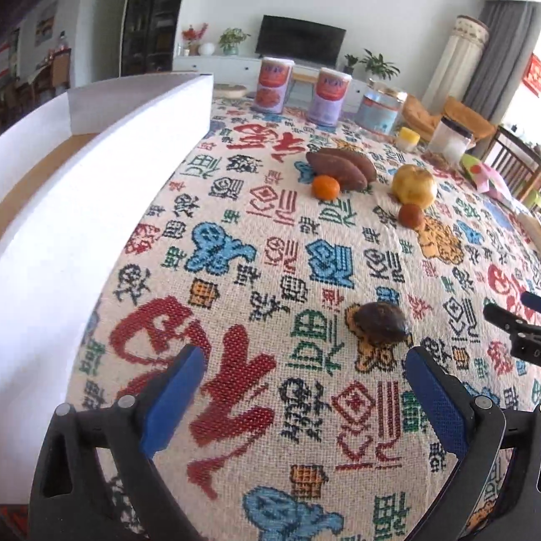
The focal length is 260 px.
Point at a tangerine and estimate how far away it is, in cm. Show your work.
Location: (326, 188)
Edge pixels: (311, 186), (340, 188)
Span in the image = sqrt((340 - 311)^2 + (188 - 186)^2) = 29 px
Physical span: about 3.2 cm
Depth = focal length * physical span / span in the image = 260 * 3.2 / 29 = 28.7 cm
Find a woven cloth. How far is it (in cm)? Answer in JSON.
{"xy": [305, 434], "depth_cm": 13.7}
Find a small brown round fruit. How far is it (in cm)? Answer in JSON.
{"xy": [411, 217], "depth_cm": 28.1}
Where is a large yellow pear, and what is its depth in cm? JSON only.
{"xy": [414, 184], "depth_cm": 29.4}
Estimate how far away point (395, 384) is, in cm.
16.9
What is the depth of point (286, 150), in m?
0.347
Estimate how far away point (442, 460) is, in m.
0.135
